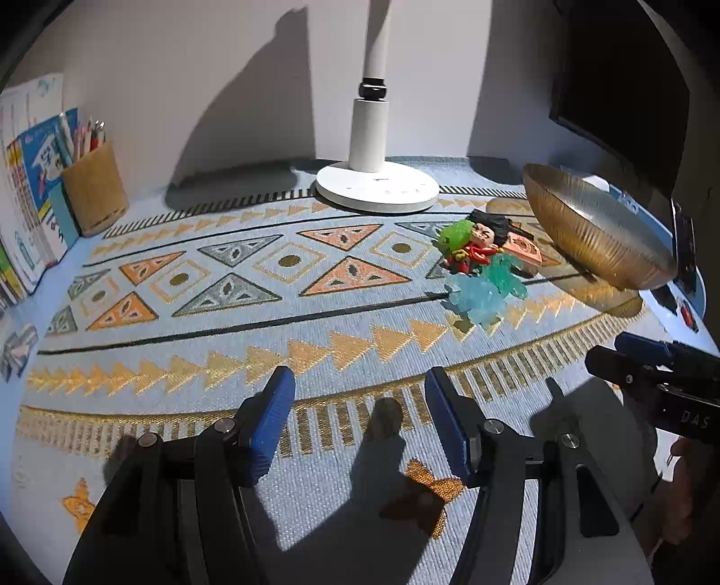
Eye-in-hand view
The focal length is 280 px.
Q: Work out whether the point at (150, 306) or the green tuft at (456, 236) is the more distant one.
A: the green tuft at (456, 236)
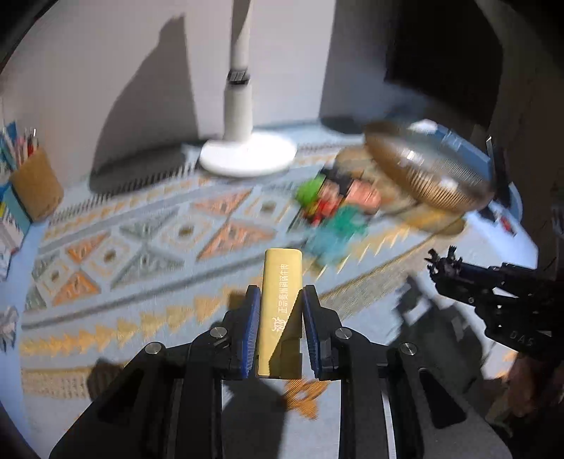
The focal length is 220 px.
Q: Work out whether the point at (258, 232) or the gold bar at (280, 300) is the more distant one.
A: the point at (258, 232)
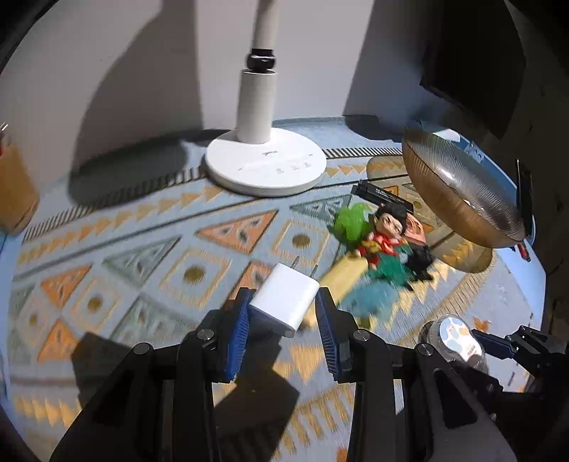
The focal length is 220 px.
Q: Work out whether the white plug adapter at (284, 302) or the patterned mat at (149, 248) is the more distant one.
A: the patterned mat
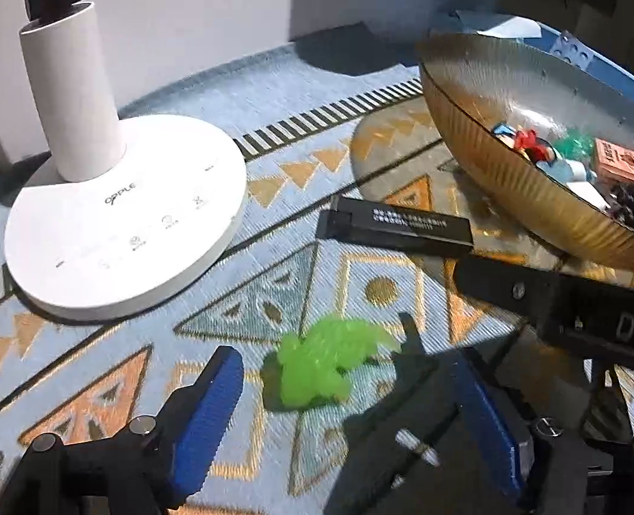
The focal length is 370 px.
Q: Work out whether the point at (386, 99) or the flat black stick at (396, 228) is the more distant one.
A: the point at (386, 99)
